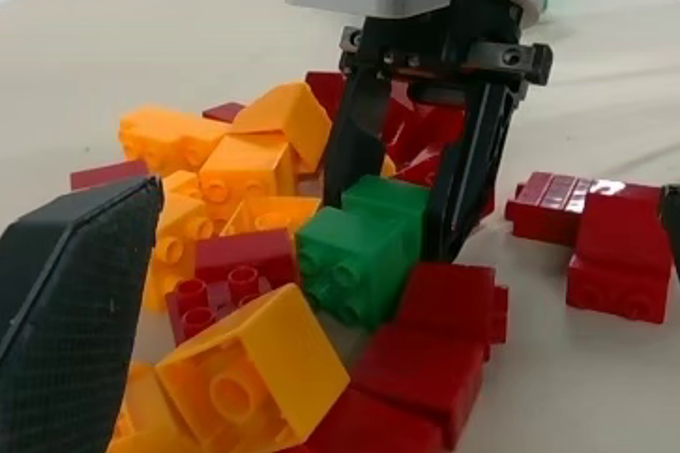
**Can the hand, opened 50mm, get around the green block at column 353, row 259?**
yes

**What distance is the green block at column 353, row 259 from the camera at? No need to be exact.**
Looking through the camera, the green block at column 353, row 259 is about 227mm away.

